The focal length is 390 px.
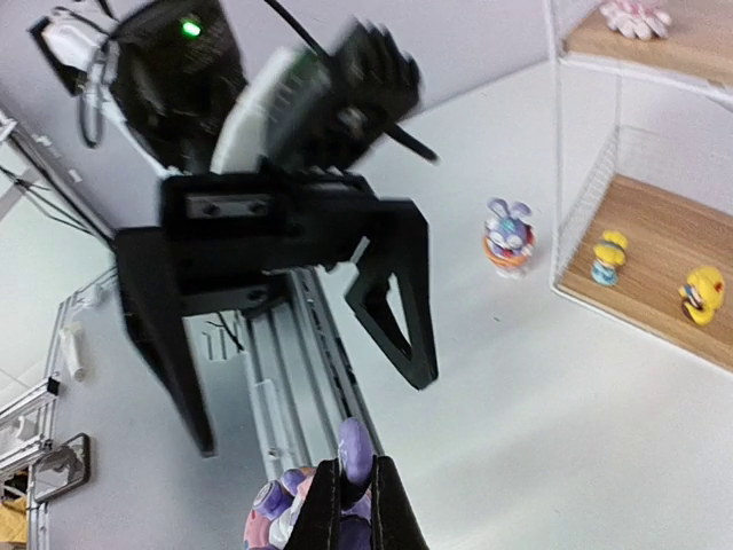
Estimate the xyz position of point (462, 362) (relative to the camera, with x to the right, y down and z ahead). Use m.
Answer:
(0.098, 0.082, 0.357)

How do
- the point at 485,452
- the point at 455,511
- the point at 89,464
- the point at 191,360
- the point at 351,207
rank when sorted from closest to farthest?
the point at 191,360
the point at 351,207
the point at 455,511
the point at 485,452
the point at 89,464

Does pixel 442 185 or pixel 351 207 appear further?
pixel 442 185

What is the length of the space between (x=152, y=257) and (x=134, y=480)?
430 millimetres

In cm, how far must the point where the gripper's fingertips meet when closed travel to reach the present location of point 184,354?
6.4

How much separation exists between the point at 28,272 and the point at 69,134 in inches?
15.91

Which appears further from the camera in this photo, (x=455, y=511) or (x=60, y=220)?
(x=60, y=220)

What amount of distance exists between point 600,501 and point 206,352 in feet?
1.516

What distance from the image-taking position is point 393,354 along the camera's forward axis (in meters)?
0.185

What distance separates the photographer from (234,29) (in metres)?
0.475

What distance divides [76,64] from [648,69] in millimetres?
444

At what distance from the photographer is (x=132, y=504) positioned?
368 millimetres

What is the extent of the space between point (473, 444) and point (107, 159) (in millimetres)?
661

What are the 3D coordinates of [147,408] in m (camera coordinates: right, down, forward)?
(-0.281, 0.177, 0.453)

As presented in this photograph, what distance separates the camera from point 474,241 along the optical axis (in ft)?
1.440

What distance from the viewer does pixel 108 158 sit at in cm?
54.6

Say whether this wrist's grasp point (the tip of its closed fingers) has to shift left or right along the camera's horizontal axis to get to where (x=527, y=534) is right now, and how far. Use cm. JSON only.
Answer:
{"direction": "right", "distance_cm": 13.3}

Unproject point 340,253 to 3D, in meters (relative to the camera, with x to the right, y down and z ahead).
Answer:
(-0.009, -0.011, 0.199)

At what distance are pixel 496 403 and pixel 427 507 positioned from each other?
0.108 meters

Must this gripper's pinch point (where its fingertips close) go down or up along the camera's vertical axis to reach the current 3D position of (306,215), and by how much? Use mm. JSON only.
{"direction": "up", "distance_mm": 76}

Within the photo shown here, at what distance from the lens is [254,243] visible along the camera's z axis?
0.169 metres

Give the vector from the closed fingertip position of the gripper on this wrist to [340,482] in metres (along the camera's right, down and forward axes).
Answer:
(-0.003, -0.004, -0.010)

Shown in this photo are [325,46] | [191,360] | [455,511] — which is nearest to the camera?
[191,360]

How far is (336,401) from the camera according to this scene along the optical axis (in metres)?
0.368

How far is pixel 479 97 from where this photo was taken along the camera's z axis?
621mm

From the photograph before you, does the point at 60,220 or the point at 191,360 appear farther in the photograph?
the point at 60,220

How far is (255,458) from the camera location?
36.1 cm
